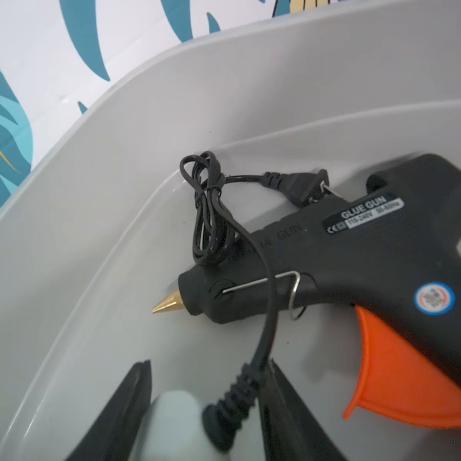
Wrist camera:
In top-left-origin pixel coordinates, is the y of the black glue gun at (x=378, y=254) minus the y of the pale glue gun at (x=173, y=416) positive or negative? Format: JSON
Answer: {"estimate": "negative"}
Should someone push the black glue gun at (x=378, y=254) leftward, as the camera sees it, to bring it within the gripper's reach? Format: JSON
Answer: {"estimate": "yes"}
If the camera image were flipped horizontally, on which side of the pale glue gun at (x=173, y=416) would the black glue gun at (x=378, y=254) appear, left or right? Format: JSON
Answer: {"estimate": "left"}
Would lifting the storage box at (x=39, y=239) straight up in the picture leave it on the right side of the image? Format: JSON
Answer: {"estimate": "no"}
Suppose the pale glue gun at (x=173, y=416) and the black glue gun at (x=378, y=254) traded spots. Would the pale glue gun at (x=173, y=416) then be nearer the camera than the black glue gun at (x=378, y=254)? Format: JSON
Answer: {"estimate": "no"}
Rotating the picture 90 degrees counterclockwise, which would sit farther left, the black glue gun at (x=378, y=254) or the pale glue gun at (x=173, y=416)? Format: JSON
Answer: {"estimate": "the black glue gun"}
